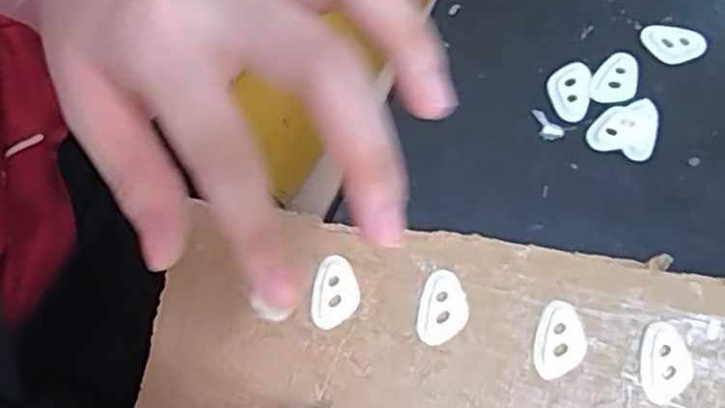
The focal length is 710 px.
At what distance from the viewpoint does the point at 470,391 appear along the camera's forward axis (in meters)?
0.247

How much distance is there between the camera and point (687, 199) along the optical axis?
0.912 ft

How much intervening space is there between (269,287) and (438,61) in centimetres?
7.3

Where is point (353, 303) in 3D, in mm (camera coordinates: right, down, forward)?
(-3, 36, 258)

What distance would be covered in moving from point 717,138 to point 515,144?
8.1 cm

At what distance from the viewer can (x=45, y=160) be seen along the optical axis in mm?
396

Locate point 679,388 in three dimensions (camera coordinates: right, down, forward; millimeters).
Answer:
(105, 61, 237)

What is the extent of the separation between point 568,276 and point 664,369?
0.142 ft

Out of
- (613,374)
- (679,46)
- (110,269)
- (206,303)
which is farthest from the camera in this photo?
(110,269)

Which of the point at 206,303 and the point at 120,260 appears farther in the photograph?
the point at 120,260

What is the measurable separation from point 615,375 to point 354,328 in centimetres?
9.1

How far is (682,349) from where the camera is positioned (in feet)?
0.787

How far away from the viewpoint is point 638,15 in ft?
0.988

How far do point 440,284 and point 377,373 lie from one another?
1.54 inches

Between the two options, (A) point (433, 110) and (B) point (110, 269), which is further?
(B) point (110, 269)

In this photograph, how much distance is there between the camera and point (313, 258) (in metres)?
0.264

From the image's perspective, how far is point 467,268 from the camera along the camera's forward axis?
256 mm

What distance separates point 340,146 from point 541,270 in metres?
0.114

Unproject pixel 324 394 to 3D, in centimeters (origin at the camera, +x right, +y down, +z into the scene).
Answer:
(-1.3, 6.8, 25.3)

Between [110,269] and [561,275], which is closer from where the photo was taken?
[561,275]

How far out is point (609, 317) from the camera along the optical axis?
0.246m

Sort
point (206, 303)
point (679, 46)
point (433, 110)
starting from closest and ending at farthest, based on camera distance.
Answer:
point (433, 110)
point (206, 303)
point (679, 46)

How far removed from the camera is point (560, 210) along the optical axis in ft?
0.904
